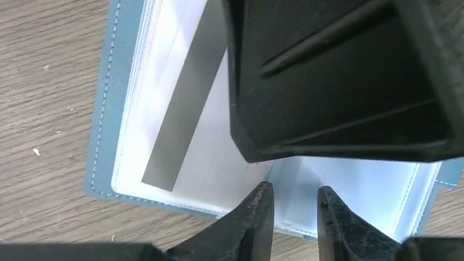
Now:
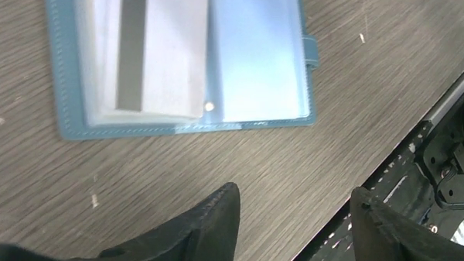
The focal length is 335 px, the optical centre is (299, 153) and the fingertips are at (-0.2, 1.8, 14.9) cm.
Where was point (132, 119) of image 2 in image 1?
[162, 195]
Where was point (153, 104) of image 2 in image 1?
[191, 185]
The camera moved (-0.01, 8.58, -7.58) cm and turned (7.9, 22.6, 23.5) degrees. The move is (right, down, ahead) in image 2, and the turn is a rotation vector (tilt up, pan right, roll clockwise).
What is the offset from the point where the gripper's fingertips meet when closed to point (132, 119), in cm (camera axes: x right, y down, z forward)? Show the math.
Same point in image 1: (162, 195)
Lens distortion: small
With the camera's turn undone = (162, 195) rotated by (-7.9, -22.6, -23.5) degrees = (12, 364)
Disparity in y = 364 − 119 = 245 px
Pixels from centre = 364 − 153 = 211 px
Depth = (focal length × move down − pixels from centre × move ahead) / disparity = (335 × 8.58 − 211 × (-7.58)) / 245 = (2874.3 − (-1599.38)) / 245 = 4473.68 / 245 = 18.3 cm
Right of the camera = (x − centre x) × depth / focal length = (132 − 299) × 18.3 / 335 = -9.1 cm
Down from the camera = (y − centre y) × depth / focal length = (119 − 153) × 18.3 / 335 = -1.9 cm
From the fingertips = (right, down, depth) − fingertips = (-9.1, -1.9, 18.3) − (-0.2, 1.8, 14.9) = (-8.9, -3.7, 3.4) cm
Between the fingers? no
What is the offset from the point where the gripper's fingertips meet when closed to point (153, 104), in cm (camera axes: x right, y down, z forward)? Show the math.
Same point in image 1: (191, 185)
Lens distortion: small
With the camera's turn undone = (191, 185) rotated by (-7.9, -22.6, -23.5) degrees = (52, 330)
Disparity in y = 330 − 104 = 226 px
Pixels from centre = 330 − 153 = 177 px
Depth = (focal length × move down − pixels from centre × move ahead) / disparity = (335 × 8.58 − 177 × (-7.58)) / 226 = (2874.3 − (-1341.66)) / 226 = 4215.96 / 226 = 18.7 cm
Right of the camera = (x − centre x) × depth / focal length = (153 − 299) × 18.7 / 335 = -8.1 cm
Down from the camera = (y − centre y) × depth / focal length = (104 − 153) × 18.7 / 335 = -2.7 cm
From the fingertips = (right, down, depth) − fingertips = (-8.1, -2.7, 18.7) − (-0.2, 1.8, 14.9) = (-7.9, -4.5, 3.8) cm
Between the fingers? no
